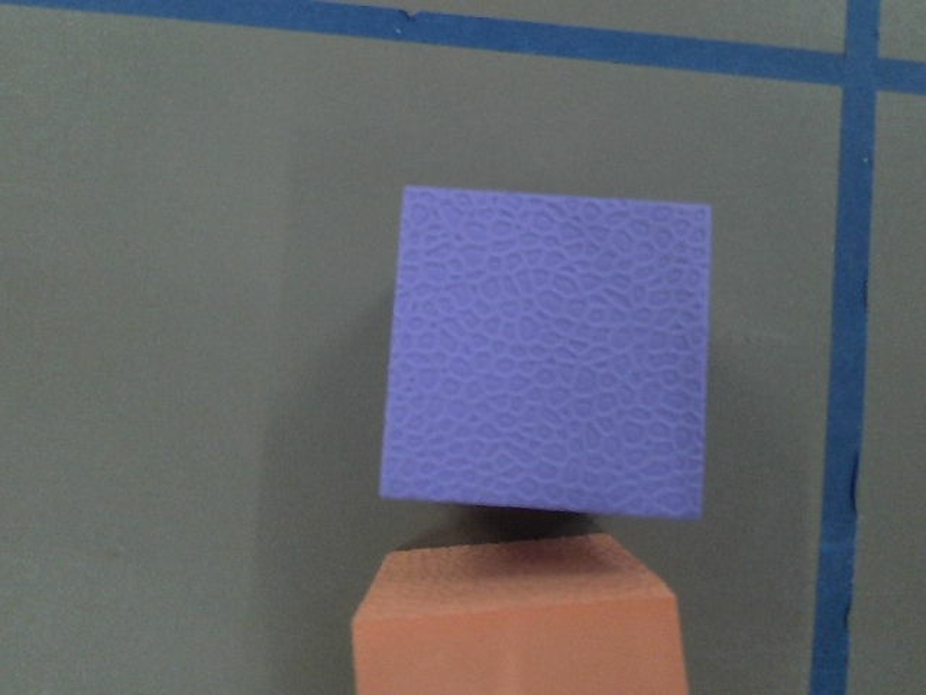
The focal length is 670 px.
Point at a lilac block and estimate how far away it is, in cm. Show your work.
Pixel: (547, 365)
Endpoints: (392, 342), (704, 362)
Apparent size = sqrt((704 - 392)^2 + (362 - 342)^2) = 313 px
Physical size: about 5.9 cm
Distance = focal length * physical size / apparent size = 670 * 5.9 / 313 = 12.6 cm
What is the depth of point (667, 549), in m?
0.185
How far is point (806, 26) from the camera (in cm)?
19.8
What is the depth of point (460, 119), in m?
0.196
